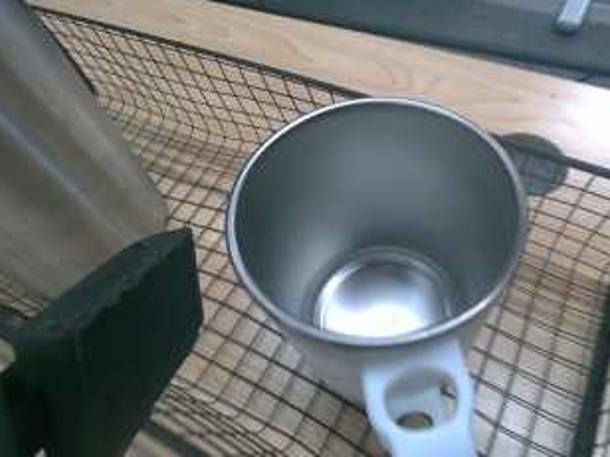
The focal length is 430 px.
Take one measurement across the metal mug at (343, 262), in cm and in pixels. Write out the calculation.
True size: about 7.1 cm
Edge pixels: (227, 235), (495, 299)
Size in the image = sqrt((495 - 227)^2 + (299 - 235)^2) = 276 px
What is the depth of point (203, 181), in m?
0.270
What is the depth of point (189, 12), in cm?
38.2
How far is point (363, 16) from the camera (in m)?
1.456
